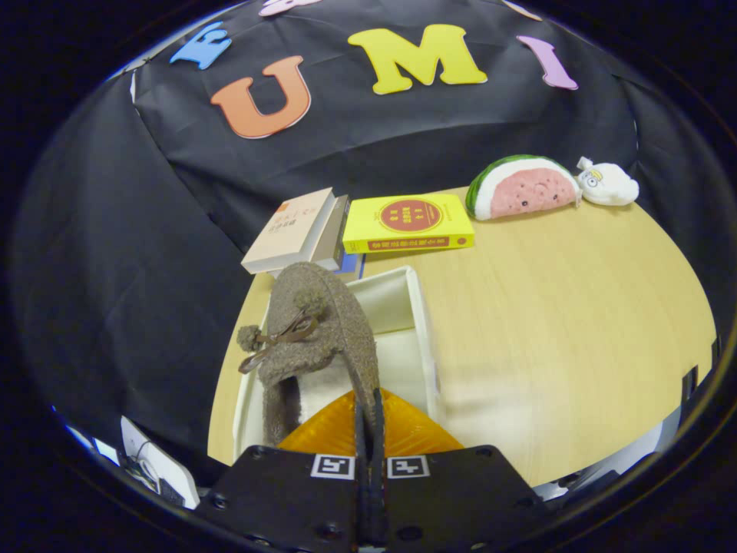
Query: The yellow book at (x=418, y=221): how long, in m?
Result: I'd guess 0.264 m.
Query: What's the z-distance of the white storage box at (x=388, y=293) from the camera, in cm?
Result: About 28.3 cm.
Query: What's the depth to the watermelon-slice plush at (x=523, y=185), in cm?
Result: Depth: 43.7 cm.
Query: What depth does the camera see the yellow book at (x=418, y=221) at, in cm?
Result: 49.9 cm.
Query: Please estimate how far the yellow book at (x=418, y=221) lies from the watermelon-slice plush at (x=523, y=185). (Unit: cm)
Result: Somewhere around 26.2 cm.
